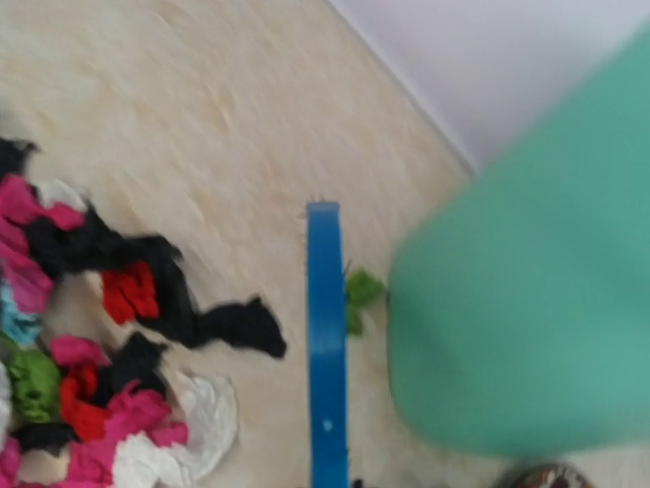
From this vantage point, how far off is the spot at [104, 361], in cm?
26.6 cm
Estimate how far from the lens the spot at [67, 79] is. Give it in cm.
35.1 cm
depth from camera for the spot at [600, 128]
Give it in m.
0.234 m
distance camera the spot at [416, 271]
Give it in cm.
36.3 cm
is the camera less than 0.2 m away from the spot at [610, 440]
No
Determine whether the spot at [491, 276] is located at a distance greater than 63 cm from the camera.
No
